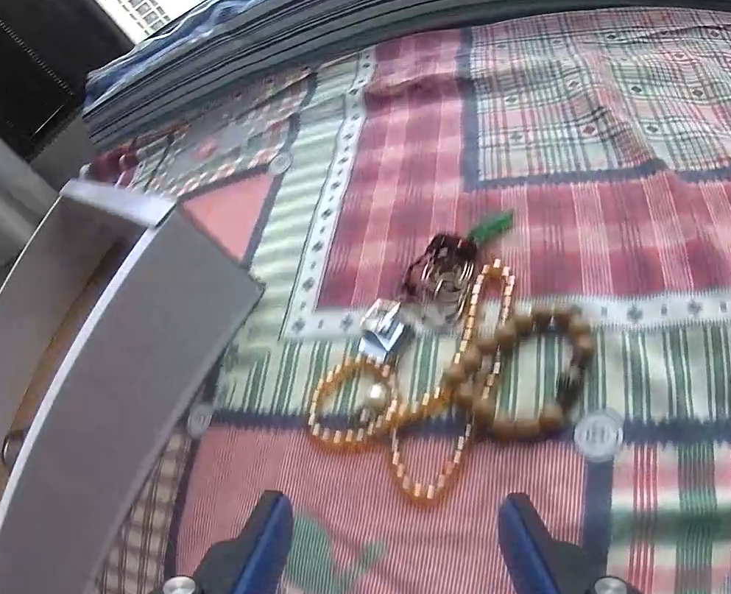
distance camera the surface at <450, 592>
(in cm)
16.9
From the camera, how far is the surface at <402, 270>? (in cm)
28.3
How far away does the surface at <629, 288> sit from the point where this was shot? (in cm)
21.1
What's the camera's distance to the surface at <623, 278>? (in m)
0.216
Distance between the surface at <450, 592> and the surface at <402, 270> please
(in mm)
187
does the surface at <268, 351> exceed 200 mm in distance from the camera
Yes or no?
Yes
